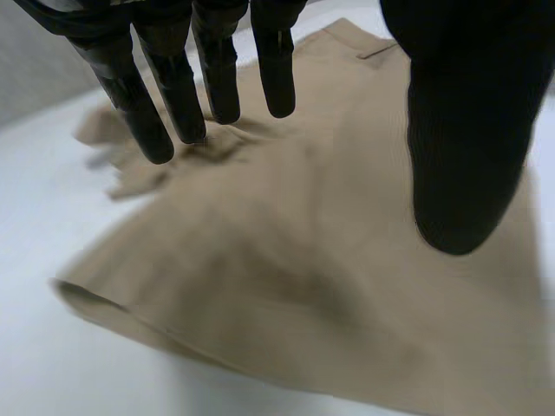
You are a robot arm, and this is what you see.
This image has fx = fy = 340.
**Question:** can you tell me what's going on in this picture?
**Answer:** a black robotic hand is reaching over a piece of tan fabric spread out on a white surface.

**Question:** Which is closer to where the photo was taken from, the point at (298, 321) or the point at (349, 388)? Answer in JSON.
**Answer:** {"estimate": "point at (349, 388)"}

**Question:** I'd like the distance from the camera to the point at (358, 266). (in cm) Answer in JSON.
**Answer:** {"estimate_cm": 19.4}

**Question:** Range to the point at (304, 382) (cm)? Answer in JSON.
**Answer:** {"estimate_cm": 15.8}

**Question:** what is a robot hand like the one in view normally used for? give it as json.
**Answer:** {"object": "robot hand", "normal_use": "grasping and moving things"}

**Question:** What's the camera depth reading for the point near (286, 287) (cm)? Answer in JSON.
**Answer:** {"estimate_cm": 19.5}

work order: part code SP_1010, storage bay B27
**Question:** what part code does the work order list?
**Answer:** the part code is SP_1010.

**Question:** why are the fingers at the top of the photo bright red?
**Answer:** they aren't red, they're black.

